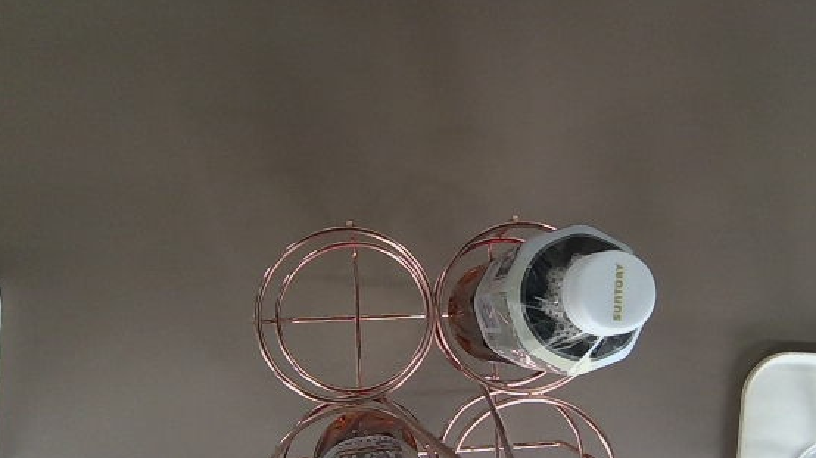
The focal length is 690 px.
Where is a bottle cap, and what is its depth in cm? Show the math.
Position in the image: (609, 290)
Opposite edges: (561, 293), (654, 293)
Apparent span = 654 - 561 = 93 px
Real span ≈ 3.5 cm
Distance from the camera = focal length * real span / apparent span = 690 * 3.5 / 93 = 26.0 cm
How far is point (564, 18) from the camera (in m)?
0.485
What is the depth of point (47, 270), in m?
0.468
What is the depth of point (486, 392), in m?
0.492
